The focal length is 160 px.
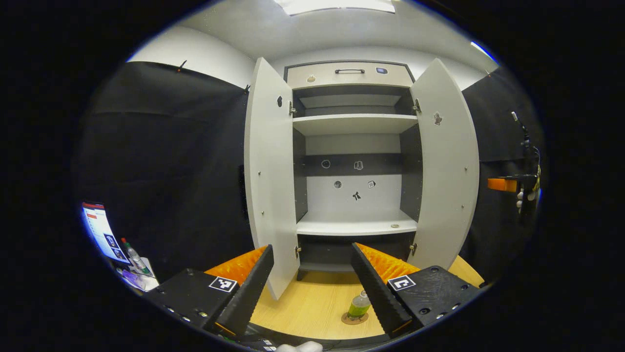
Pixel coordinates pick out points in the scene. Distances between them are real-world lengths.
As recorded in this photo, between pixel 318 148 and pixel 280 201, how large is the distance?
407 millimetres

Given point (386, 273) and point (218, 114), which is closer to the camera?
point (386, 273)

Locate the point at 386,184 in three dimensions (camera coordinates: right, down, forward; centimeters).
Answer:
(33.9, 2.8, 70.3)

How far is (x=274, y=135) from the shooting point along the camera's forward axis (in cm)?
38.1

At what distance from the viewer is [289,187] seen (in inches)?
19.12

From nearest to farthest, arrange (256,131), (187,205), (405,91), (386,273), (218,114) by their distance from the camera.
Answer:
(386,273), (256,131), (405,91), (187,205), (218,114)

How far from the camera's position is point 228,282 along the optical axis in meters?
0.067

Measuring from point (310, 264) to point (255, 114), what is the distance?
61.8 cm

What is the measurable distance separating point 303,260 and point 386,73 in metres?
0.911

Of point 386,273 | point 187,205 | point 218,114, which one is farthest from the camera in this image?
point 218,114

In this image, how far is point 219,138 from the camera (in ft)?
2.731

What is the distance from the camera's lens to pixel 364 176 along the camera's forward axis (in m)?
0.716

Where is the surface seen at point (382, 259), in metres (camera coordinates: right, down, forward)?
(0.056, 0.077, 0.108)

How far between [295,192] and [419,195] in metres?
0.463

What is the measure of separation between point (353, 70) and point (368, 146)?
39.6 cm

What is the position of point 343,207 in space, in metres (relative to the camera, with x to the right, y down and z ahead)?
(0.137, 0.160, 0.757)

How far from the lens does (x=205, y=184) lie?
76.4 centimetres

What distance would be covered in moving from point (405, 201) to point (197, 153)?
1117 mm

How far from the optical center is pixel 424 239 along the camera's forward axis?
15.24 inches

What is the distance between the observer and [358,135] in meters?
0.691

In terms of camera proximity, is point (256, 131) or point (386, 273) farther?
point (256, 131)

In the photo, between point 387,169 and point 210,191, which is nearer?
point 387,169

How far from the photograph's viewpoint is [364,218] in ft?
2.052
